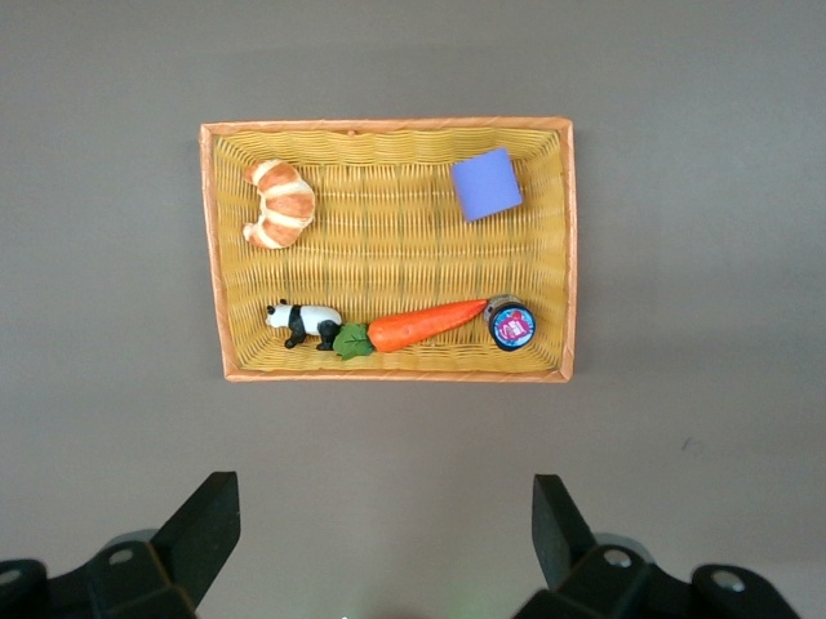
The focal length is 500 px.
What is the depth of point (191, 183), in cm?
59.9
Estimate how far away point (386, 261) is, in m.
0.602
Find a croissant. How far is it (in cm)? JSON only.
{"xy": [288, 199], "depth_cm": 54.9}
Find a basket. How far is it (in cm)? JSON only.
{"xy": [389, 245], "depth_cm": 60.0}
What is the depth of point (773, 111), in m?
0.565
